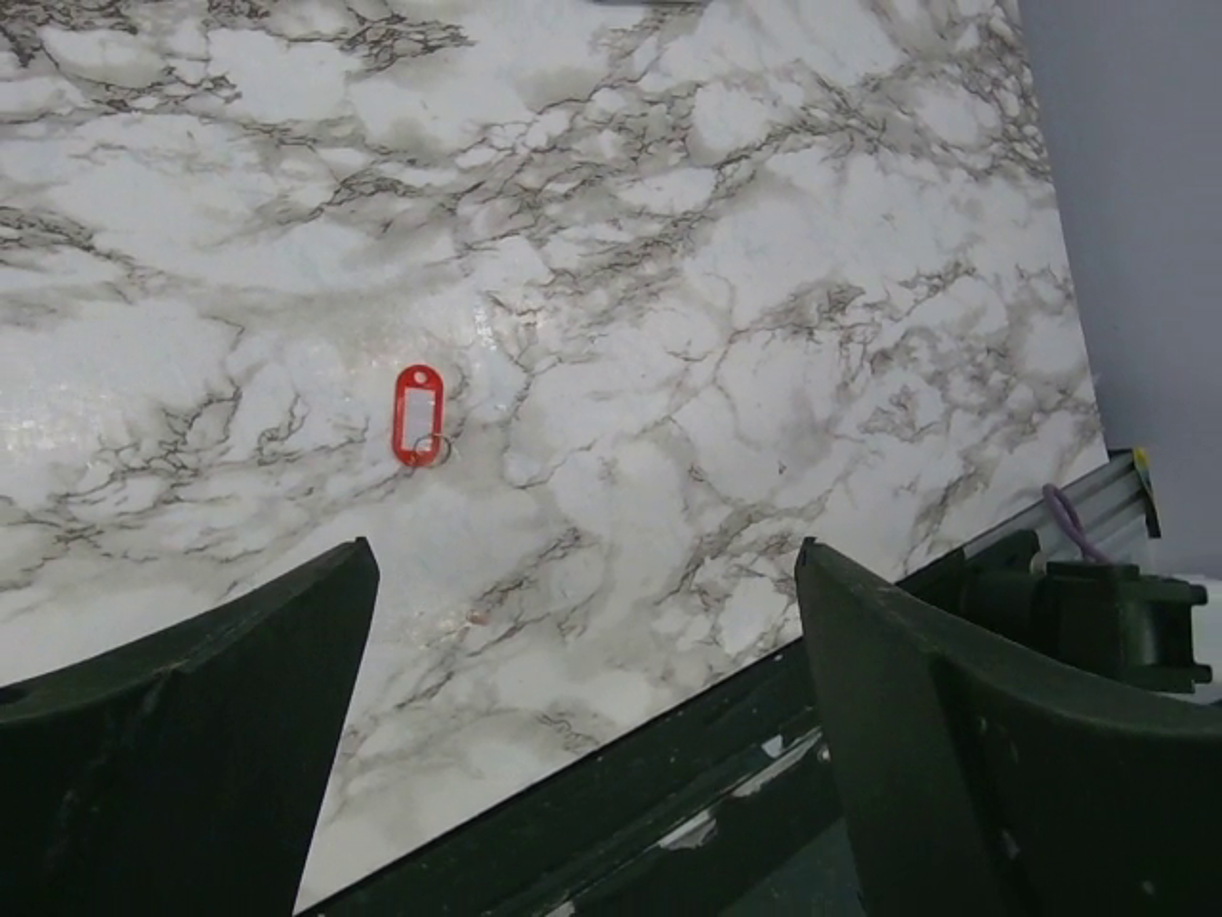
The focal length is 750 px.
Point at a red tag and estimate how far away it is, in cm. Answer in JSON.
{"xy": [417, 386], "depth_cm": 36.0}
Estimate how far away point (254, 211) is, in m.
0.328
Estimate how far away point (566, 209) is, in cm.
41.1
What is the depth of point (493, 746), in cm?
37.3
